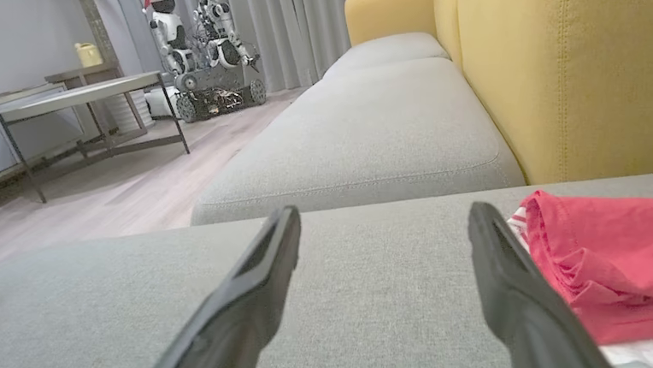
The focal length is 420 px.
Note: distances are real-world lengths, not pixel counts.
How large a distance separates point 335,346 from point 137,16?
13.942 feet

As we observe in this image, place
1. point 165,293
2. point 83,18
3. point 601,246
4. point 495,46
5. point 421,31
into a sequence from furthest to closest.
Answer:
point 83,18 → point 421,31 → point 495,46 → point 165,293 → point 601,246

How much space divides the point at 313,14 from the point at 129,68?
1.626 m

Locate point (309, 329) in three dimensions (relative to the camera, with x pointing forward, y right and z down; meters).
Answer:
(0.294, -0.011, 0.100)

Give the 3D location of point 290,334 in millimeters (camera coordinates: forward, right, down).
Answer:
(295, -24, 103)

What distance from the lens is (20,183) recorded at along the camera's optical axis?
2.747 meters

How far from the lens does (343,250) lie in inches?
15.08

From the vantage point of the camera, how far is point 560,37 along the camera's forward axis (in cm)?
48.7

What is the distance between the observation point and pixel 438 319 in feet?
0.882

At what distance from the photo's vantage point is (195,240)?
0.500 metres

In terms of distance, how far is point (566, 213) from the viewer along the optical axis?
0.264 m

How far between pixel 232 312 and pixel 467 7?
1282 mm

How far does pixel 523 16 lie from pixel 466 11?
0.716 metres

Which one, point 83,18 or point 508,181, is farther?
point 83,18

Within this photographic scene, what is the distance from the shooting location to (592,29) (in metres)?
0.460

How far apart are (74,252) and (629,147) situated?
0.724 m

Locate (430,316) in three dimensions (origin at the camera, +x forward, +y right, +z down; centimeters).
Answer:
(27.3, 6.9, 8.8)

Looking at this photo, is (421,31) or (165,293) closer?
(165,293)

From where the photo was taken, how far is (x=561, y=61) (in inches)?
19.44

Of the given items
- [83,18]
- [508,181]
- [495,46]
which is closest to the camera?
[508,181]

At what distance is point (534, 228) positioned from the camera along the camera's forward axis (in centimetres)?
28.7

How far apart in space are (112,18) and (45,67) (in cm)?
88.7
